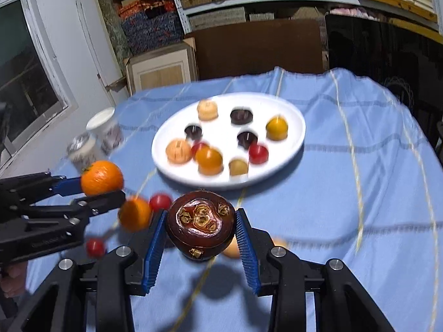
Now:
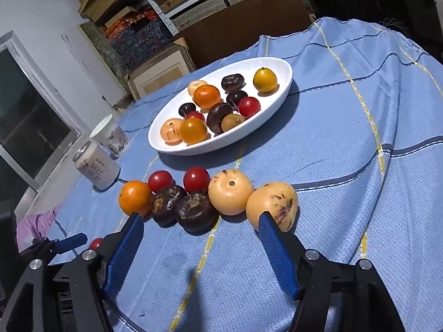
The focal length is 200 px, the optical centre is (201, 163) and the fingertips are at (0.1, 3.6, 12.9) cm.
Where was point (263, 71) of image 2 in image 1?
[278, 120]
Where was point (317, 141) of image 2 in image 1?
[311, 202]
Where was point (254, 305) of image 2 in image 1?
out of view
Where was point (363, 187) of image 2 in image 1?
[340, 256]
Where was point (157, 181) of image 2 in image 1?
[160, 205]
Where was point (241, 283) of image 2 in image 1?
[230, 314]
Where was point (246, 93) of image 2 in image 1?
[256, 137]
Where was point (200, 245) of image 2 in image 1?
[196, 274]
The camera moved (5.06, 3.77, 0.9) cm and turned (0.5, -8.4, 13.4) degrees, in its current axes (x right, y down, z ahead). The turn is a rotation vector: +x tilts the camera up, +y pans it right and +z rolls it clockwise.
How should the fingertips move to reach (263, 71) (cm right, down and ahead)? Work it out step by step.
Match in image 1: (278, 120)
Lens distortion: noticeable, but triangulation still works here
Corrected for the turn = (278, 120) rotated by (-0.5, 8.4, -13.4) degrees = (300, 98)
Parallax in x = 300 - 263 = 37 px
Pixels from centre = 300 - 201 = 99 px
Depth = (focal length * move right - pixels from centre * move ahead) / parallax = (200 * 5.06 - 99 * 0.9) / 37 = (1012 - 89.1) / 37 = 922.9 / 37 = 24.9 cm
Right of the camera: about 8.6 cm
Down from the camera: about -12.9 cm
From the fingertips = (right, down, depth) - fingertips = (8.6, -12.9, 24.9) - (0.1, 3.6, 12.9) = (8.5, -16.5, 12.0) cm
Between the fingers? no
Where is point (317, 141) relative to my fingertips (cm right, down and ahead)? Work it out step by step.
Match in image 1: (311, 202)
Lens distortion: too large to triangulate
Depth by eye: about 18.2 cm
Right of the camera: about 12.0 cm
Down from the camera: about -2.3 cm
From the fingertips = (right, down, depth) - fingertips = (12.0, -2.3, 18.2) - (0.1, 3.6, 12.9) = (11.9, -5.9, 5.3) cm
Between the fingers? no
